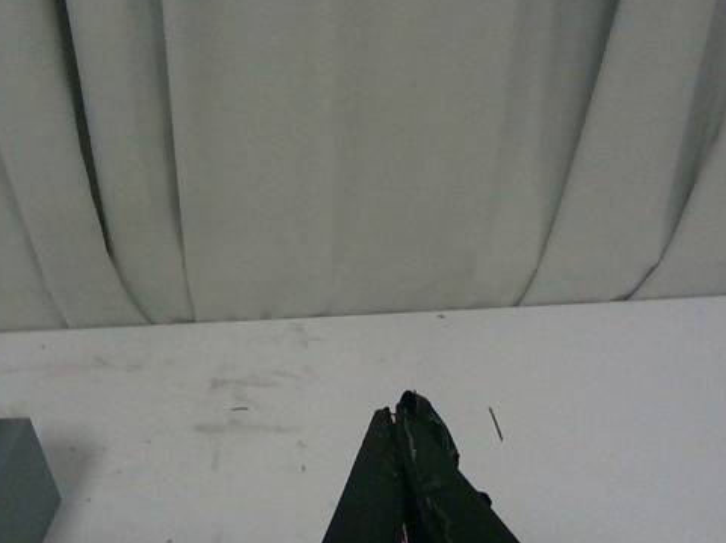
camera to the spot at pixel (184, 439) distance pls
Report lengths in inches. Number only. 18.4
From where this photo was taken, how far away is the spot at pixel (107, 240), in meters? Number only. 0.526
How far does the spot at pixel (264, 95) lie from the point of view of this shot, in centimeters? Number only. 46.6
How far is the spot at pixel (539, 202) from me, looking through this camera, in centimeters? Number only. 56.2
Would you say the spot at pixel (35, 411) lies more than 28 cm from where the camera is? yes
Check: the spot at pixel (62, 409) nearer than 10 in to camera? no
